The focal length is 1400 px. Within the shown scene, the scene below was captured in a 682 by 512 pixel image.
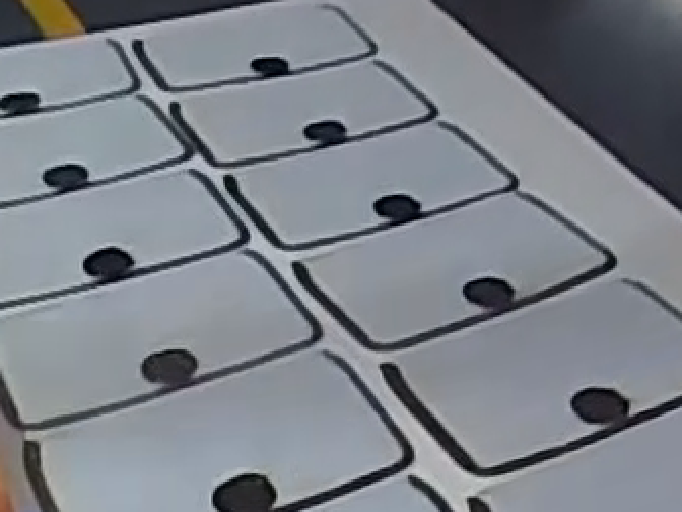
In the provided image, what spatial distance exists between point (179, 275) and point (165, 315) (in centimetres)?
5.2

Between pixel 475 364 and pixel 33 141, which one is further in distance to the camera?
pixel 33 141

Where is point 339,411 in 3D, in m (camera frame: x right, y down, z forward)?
(0.000, 0.100, 0.904)

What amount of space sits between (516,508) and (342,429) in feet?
0.420

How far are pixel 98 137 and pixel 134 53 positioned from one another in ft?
0.501

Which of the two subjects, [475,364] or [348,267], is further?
[348,267]

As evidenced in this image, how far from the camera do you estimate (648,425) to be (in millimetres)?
880

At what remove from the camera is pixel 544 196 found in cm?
111.1

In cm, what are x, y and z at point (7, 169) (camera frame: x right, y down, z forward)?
(-27.2, -7.1, 116.5)

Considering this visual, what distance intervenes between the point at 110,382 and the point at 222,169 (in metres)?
0.271

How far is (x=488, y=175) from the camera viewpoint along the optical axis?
1.124 m

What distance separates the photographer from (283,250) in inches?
41.65

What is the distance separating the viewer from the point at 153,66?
132.2 centimetres

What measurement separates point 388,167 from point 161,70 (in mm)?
293

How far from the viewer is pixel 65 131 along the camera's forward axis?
3.964 feet

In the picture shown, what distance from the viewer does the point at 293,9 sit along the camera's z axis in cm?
135.8

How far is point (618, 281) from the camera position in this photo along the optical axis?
0.997 meters

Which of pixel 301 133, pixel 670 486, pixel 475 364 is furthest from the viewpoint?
pixel 301 133

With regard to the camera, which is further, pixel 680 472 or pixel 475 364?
pixel 475 364

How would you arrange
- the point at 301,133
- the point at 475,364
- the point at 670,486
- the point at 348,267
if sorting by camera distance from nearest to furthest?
the point at 670,486 → the point at 475,364 → the point at 348,267 → the point at 301,133

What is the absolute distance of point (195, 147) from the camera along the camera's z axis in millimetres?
1181

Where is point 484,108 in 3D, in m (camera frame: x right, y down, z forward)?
(0.124, -0.127, 1.203)

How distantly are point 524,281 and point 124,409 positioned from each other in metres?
0.303
